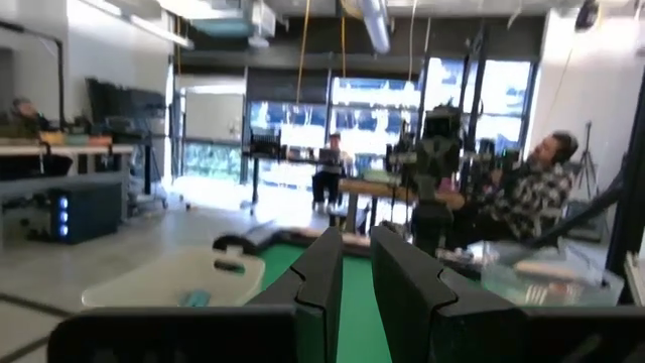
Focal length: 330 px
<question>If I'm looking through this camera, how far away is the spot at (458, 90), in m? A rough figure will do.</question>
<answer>Approximately 4.3m</answer>
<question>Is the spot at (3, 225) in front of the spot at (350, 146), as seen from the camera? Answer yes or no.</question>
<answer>Yes</answer>
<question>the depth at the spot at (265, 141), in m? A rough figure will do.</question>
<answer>Approximately 4.8m</answer>
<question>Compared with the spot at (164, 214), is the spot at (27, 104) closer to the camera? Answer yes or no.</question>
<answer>Yes</answer>
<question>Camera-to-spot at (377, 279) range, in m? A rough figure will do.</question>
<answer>Approximately 0.1m</answer>
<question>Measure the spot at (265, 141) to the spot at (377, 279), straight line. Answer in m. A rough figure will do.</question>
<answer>Approximately 4.8m</answer>
